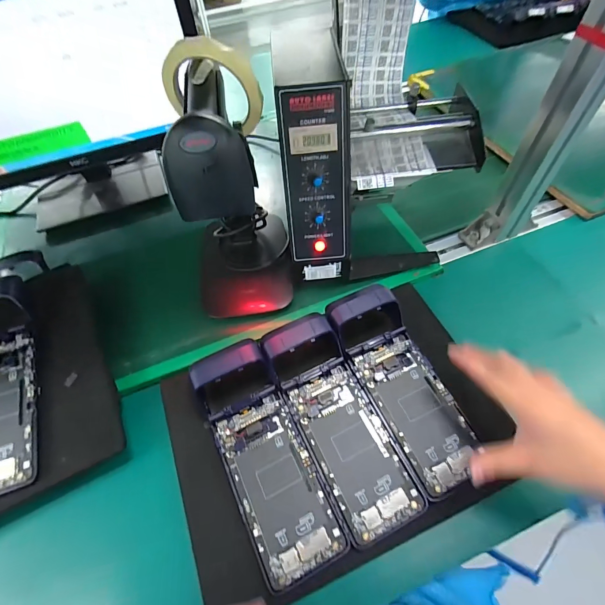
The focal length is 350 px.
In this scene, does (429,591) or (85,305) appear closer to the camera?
(429,591)

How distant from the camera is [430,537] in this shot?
0.334 metres

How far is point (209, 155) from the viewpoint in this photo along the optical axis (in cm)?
26.4

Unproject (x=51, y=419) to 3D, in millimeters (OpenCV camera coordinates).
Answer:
(-254, 119, 349)

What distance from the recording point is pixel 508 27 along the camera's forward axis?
86.8cm

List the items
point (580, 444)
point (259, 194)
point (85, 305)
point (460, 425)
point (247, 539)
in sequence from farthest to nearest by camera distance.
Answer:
point (259, 194) > point (85, 305) > point (460, 425) > point (247, 539) > point (580, 444)

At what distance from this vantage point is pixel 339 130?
34.3cm

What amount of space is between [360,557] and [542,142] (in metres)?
0.470

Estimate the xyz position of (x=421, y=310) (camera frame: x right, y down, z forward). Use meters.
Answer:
(0.153, 0.010, 0.446)

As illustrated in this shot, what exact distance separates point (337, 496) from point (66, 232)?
1.934ft

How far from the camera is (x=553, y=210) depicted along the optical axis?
1.756 feet

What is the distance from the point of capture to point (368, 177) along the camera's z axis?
37.3 centimetres

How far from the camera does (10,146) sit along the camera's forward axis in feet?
1.555

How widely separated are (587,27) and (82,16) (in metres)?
0.516

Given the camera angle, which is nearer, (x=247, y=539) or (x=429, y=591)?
(x=247, y=539)

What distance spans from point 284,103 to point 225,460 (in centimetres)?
35.4

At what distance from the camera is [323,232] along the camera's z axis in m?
0.398

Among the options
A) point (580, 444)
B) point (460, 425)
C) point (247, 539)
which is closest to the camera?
point (580, 444)

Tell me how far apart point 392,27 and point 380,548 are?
53.0 centimetres

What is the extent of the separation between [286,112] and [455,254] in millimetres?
322

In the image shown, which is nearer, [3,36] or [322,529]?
[322,529]

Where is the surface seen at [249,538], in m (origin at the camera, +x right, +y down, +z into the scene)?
(-0.048, 0.214, 0.313)

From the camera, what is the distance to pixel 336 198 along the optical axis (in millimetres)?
380
